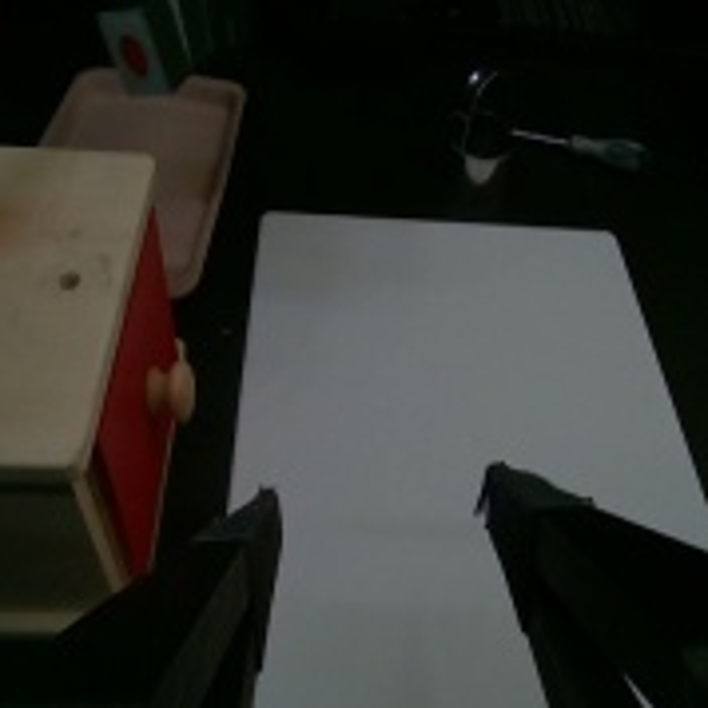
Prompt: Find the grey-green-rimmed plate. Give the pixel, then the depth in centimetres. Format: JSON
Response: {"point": null, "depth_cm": null}

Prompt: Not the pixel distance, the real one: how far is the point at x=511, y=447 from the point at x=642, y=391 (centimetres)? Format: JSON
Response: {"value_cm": 9.1}

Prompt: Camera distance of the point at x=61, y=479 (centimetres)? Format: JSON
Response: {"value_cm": 21.4}

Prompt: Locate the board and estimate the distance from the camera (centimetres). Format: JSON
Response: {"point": [459, 391], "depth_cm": 35.4}

